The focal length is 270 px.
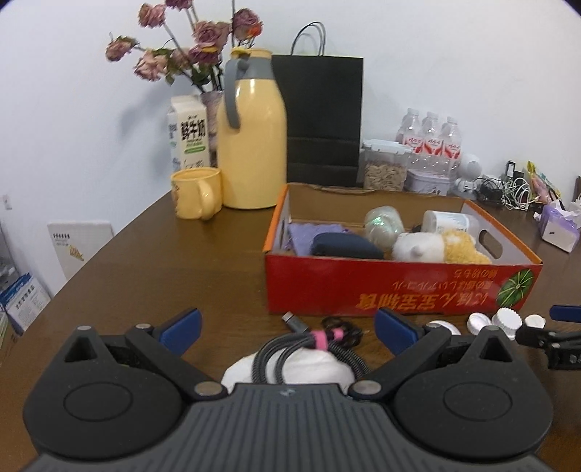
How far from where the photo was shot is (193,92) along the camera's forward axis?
632 millimetres

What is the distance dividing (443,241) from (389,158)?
33.1cm

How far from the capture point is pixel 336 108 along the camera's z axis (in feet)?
1.79

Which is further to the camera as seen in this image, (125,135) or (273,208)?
(125,135)

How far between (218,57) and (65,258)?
3.518ft

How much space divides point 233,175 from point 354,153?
0.28 m

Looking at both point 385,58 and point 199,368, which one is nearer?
point 199,368

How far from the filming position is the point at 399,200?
421 mm

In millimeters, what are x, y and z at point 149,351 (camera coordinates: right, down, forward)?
(-44, 35, 73)

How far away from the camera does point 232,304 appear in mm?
276

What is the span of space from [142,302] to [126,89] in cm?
71.7

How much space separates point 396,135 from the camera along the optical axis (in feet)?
2.17

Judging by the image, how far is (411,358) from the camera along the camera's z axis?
0.07m

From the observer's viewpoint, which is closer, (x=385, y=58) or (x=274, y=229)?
(x=274, y=229)

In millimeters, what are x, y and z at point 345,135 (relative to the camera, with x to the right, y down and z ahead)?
(128, -242, 571)

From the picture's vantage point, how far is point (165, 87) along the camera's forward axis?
624 millimetres

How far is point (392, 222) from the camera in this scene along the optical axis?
34.8 cm

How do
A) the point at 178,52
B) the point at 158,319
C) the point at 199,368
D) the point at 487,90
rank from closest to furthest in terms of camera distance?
the point at 199,368, the point at 158,319, the point at 178,52, the point at 487,90

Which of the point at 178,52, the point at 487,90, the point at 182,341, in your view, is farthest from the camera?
the point at 487,90

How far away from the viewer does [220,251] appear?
375 millimetres

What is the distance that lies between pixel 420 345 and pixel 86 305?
1.107ft

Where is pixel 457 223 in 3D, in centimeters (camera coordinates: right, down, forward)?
(23.7, -2.7, 32.7)

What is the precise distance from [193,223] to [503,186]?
0.85m
